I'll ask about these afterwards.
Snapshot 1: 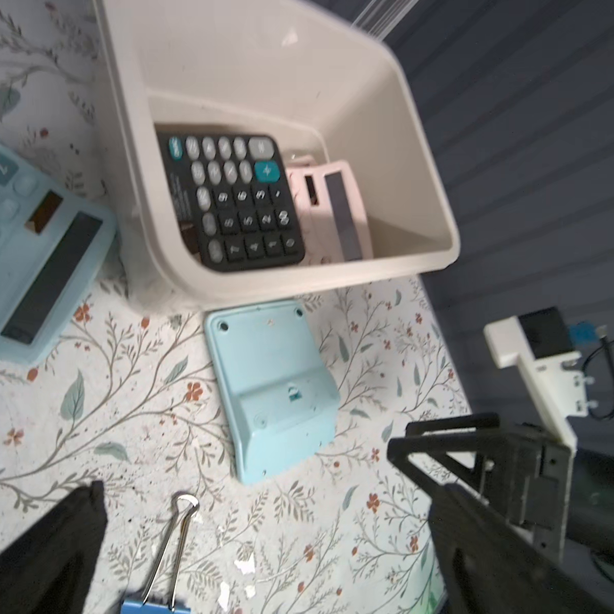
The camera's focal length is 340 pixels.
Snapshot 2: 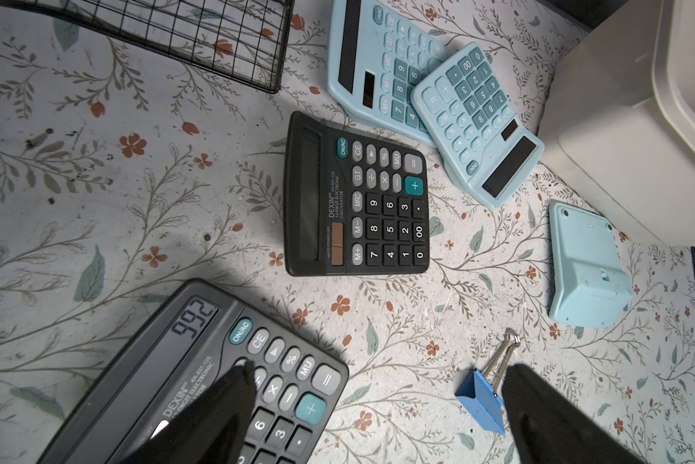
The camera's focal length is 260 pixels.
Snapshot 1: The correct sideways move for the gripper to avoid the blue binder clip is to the right.
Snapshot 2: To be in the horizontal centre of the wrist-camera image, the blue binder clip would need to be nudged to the left.
